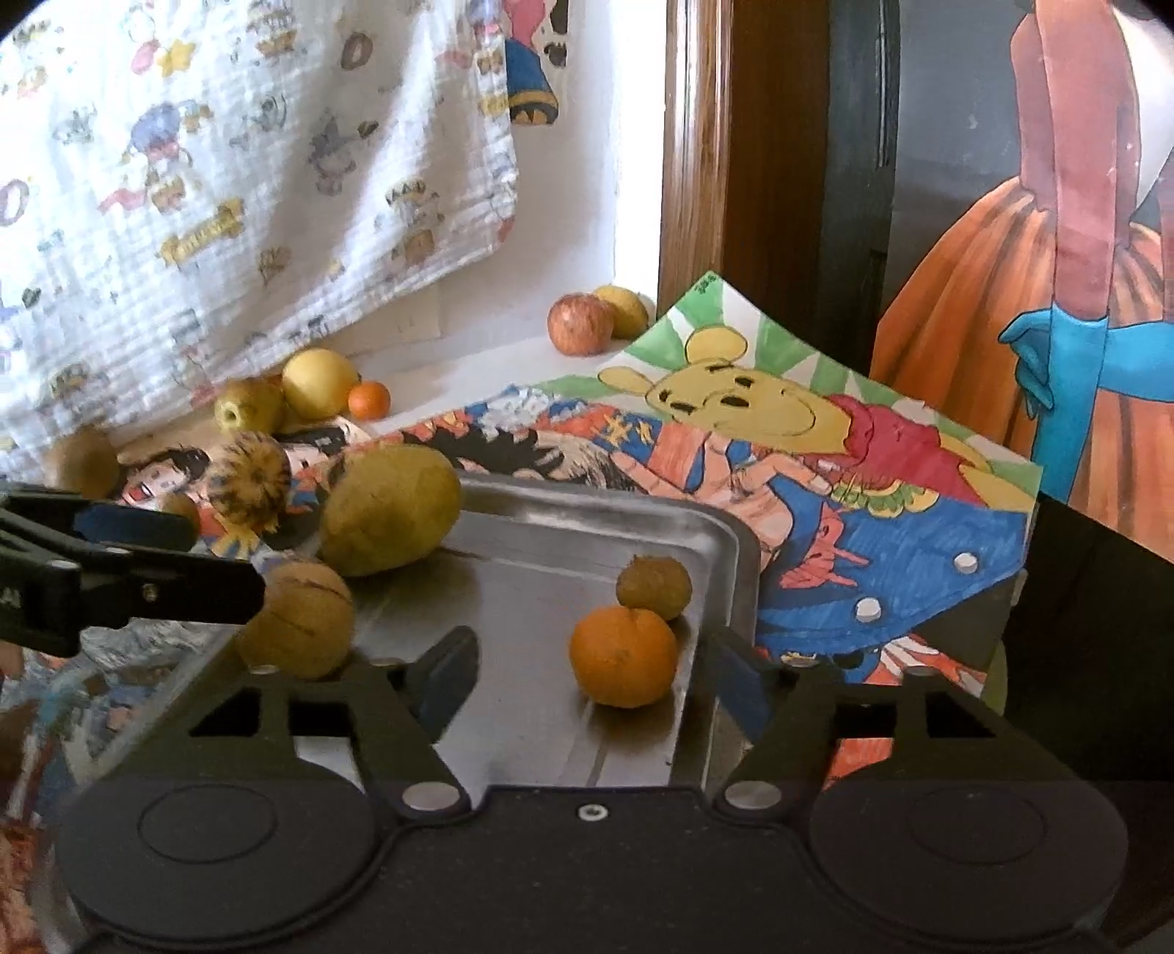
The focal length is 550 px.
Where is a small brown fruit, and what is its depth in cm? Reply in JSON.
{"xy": [652, 587], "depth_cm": 20.5}
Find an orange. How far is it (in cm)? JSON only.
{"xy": [624, 657], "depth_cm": 17.0}
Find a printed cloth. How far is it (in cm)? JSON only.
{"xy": [219, 183], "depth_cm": 26.8}
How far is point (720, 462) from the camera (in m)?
0.293
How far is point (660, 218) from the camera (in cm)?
51.8
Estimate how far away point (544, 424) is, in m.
0.375
